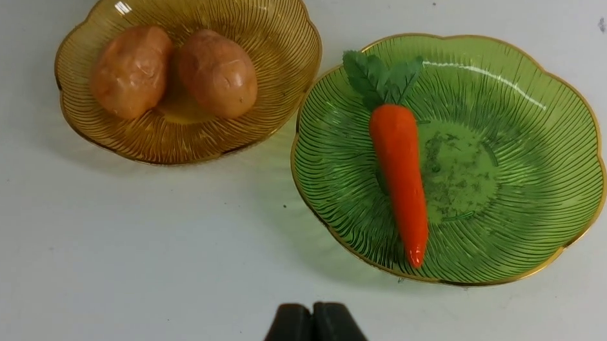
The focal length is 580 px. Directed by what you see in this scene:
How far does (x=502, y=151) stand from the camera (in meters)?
0.521

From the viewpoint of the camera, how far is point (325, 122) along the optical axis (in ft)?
1.695

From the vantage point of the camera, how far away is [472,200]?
49.8 cm

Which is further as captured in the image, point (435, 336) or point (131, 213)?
point (131, 213)

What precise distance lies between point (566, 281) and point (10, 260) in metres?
0.456

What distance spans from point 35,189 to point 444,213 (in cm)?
36.5

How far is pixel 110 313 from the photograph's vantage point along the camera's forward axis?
1.521 ft

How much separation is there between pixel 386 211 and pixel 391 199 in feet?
0.075

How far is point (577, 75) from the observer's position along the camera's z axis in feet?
1.861

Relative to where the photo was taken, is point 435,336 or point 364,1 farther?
point 364,1

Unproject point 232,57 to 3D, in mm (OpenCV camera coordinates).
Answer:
(-62, -99, 514)

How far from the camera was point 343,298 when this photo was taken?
0.459 metres

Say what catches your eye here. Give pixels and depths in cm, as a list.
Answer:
- green plate (511, 82): 53.4 cm

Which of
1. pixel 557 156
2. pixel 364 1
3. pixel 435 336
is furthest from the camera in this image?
pixel 364 1

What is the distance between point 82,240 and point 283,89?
22.5cm

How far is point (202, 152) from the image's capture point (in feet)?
1.677

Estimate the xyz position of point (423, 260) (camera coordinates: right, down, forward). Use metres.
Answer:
(0.093, 0.070, 0.455)

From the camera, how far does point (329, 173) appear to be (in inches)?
19.56
